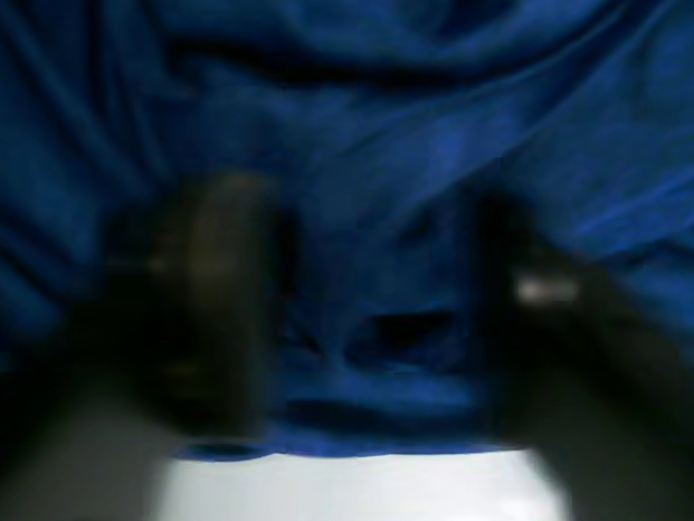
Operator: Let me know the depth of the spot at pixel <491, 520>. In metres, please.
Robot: 0.173m
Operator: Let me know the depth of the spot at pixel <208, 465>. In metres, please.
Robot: 0.168m
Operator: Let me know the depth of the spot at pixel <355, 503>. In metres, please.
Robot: 0.170m
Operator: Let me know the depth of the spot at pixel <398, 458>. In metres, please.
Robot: 0.169m
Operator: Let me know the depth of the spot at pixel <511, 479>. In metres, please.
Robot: 0.170m
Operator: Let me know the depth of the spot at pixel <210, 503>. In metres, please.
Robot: 0.169m
